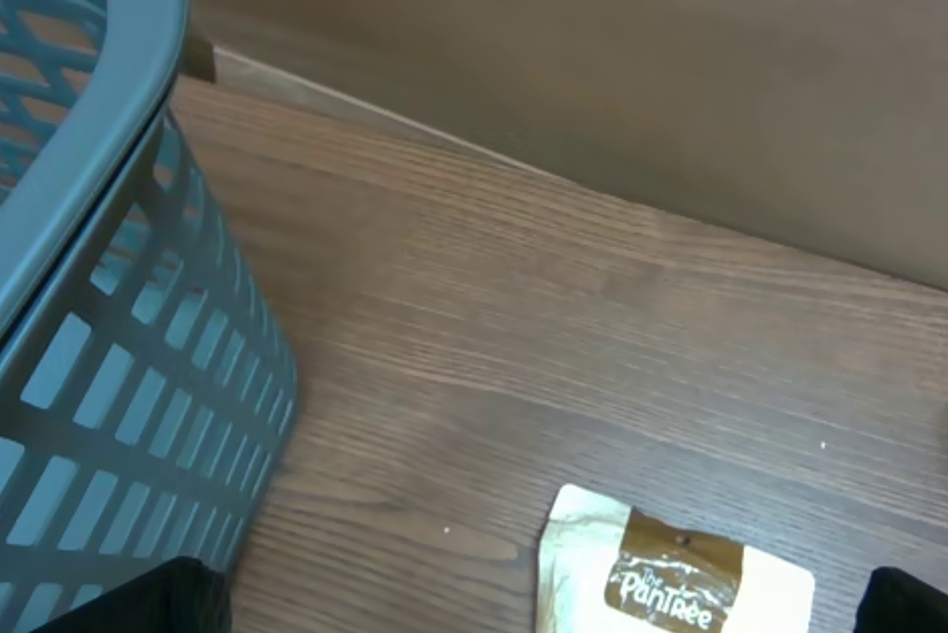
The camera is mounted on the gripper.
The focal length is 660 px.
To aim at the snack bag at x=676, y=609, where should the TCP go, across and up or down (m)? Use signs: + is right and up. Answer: 0.077, -0.204
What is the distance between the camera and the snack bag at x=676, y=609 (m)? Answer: 0.357
